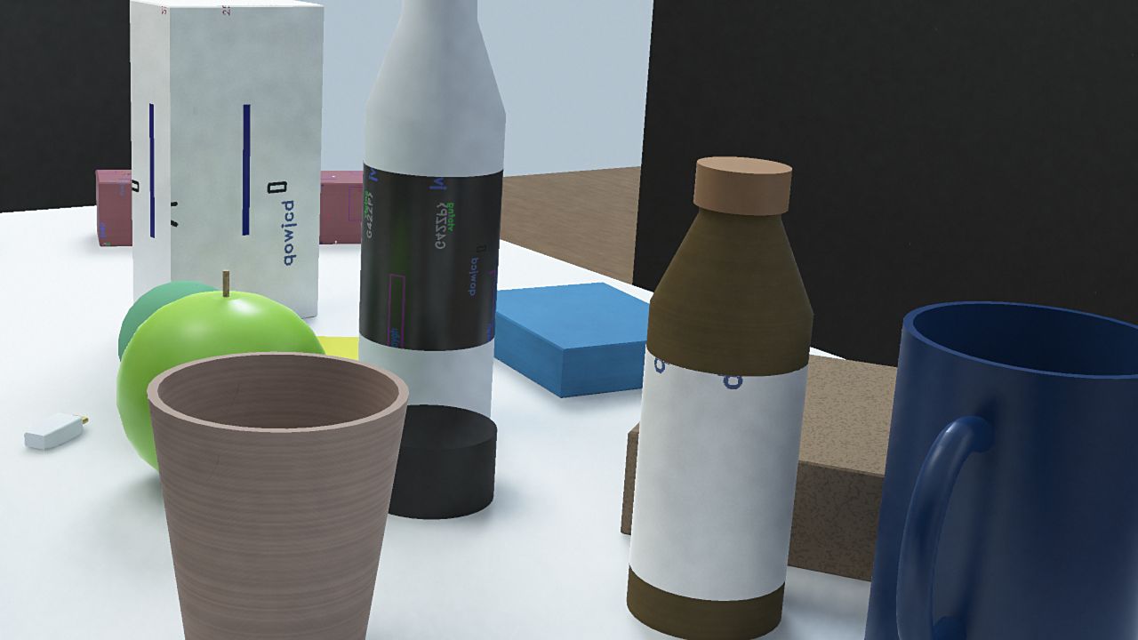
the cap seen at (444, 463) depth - 23 inches.
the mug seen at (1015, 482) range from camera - 18 inches.
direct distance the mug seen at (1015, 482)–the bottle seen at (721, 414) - 4 inches.
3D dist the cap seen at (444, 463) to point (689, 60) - 33 inches.
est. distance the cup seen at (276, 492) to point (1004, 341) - 10 inches.
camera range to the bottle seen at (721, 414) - 19 inches.
